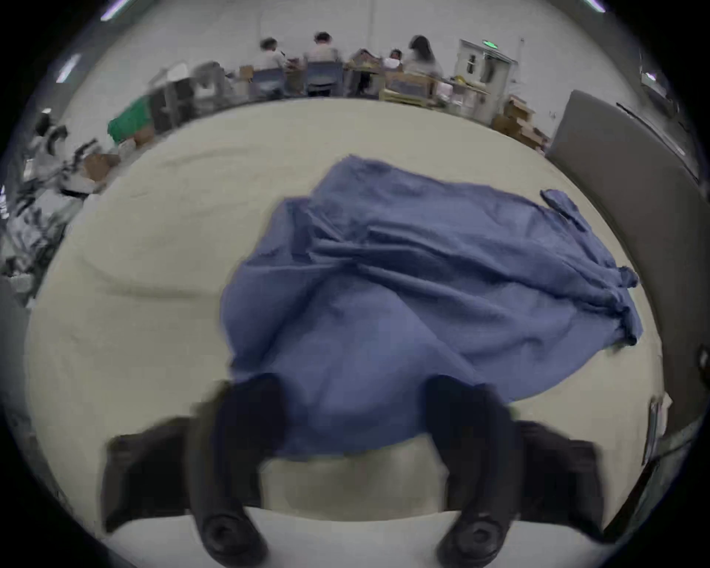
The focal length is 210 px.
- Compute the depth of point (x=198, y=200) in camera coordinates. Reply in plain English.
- Point (x=198, y=200) appears at a camera distance of 8.1 inches.
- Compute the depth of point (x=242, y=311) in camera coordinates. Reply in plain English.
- Point (x=242, y=311) appears at a camera distance of 5.5 inches.
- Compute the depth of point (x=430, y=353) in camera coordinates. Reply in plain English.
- Point (x=430, y=353) appears at a camera distance of 5.2 inches.
